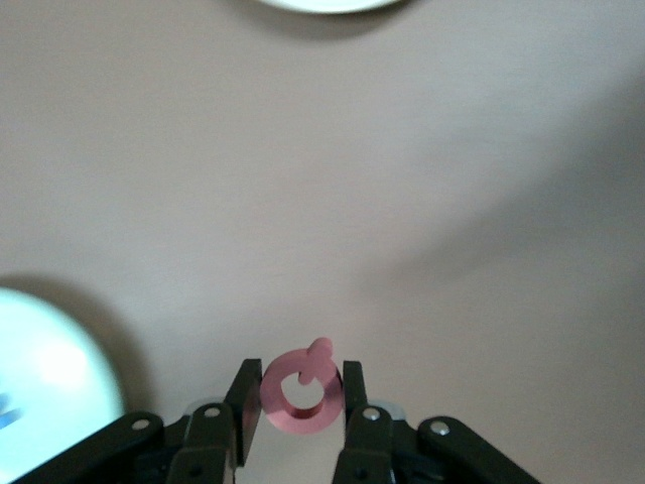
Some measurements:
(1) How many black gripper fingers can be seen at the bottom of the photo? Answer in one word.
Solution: Two
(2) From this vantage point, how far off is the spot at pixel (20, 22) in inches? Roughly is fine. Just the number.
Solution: 11
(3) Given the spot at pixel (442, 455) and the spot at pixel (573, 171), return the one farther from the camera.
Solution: spot at pixel (573, 171)
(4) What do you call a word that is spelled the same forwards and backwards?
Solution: A word spelled the same in both directions is called a palindrome.
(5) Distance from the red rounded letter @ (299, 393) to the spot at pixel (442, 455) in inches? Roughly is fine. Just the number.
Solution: 8
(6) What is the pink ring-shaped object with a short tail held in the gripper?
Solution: A piece shaped like the letter Q
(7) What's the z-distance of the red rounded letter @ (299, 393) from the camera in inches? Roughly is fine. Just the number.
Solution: 12
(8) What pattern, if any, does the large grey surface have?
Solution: It is plain, with only soft shadows across it.
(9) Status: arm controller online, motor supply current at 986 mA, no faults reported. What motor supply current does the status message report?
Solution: The reported motor supply current is 986 mA.
